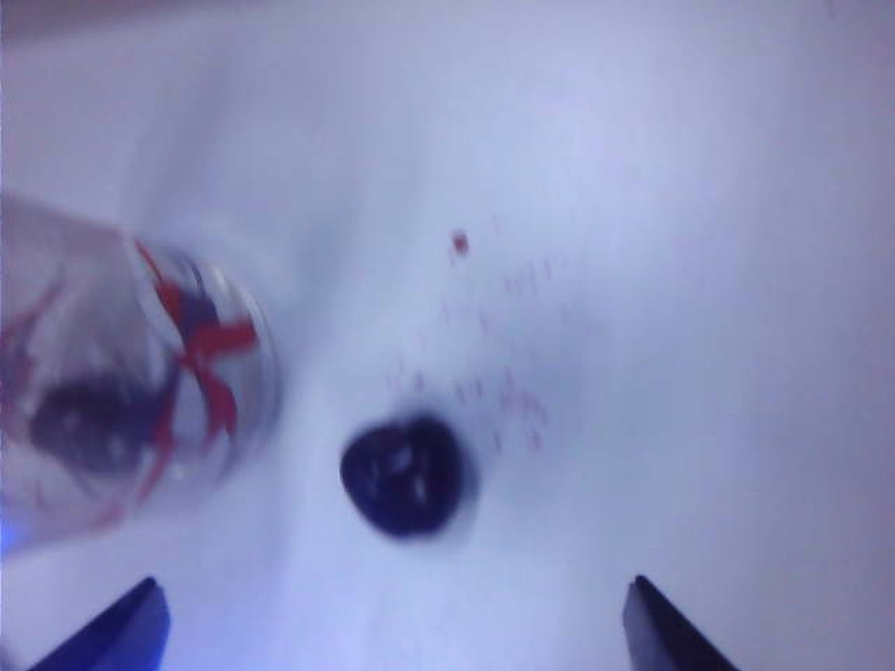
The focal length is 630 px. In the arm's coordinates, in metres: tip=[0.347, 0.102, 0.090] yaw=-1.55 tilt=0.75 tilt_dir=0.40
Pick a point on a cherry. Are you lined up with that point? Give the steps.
Cherry: at (406, 474)
Going straight down, the gripper lands at: (509, 518)
Error right in the picture: about -0.019 m
Error up in the picture: about 0.011 m
Picture right, in the arm's axes = (cos(yaw), sin(yaw)) = (cos(-1.55), sin(-1.55)) = (0.021, -1.000)
Picture up, in the arm's axes = (-sin(yaw), cos(yaw)) = (1.000, 0.021)
Move = error right * picture right + error up * picture up = -0.019 * (0.021, -1.000) + 0.011 * (1.000, 0.021) = (0.011, 0.019) m
Target = tip + move = (0.347, 0.102) + (0.011, 0.019) = (0.358, 0.121) m
Length of the move = sqrt(0.011^2 + 0.019^2) = 0.022 m
Lined up (within 0.02 m)? 0.022 >= 0.02, so no
